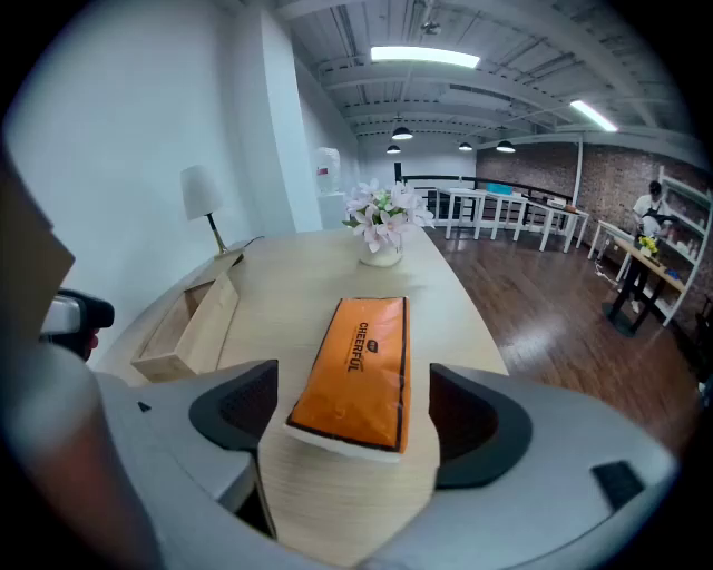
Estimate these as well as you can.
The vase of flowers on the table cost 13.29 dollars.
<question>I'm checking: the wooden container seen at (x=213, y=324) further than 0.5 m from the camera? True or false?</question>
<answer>false</answer>
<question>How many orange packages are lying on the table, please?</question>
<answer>One</answer>
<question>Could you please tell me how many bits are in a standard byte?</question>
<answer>Eight bits</answer>
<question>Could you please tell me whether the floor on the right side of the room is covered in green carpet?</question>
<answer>No, it isn't.</answer>
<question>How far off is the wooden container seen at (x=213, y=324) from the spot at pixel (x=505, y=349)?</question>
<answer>It comes to 1.384 m.</answer>
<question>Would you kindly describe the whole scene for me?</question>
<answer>A gripper reaches over a light wooden table that holds a packet, a wooden box, a lamp and a vase of flowers. Beyond it is a large room with a dark wood floor, white tables, hanging lamps and a brick wall. A person is standing near some shelves on the right.</answer>
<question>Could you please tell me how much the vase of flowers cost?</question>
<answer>The vase of flowers cost 13.29 dollars.</answer>
